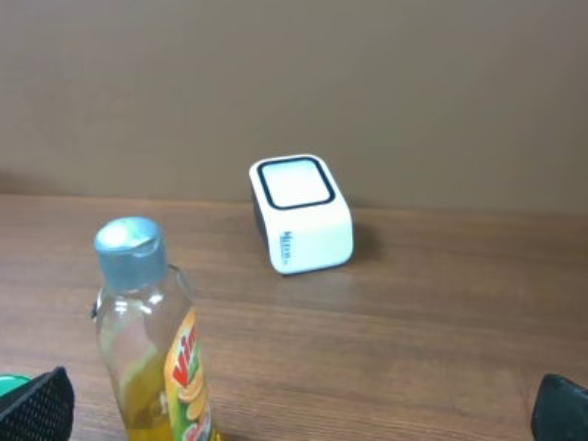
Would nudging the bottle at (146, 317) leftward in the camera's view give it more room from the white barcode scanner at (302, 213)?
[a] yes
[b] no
a
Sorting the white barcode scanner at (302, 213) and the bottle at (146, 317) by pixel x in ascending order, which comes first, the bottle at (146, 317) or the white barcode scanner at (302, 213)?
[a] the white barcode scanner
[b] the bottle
b
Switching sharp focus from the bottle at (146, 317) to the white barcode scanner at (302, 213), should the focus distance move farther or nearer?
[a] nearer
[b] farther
b
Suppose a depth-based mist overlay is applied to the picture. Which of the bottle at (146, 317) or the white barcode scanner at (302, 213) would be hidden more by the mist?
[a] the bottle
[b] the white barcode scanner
b
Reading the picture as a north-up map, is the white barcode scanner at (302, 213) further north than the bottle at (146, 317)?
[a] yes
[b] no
a
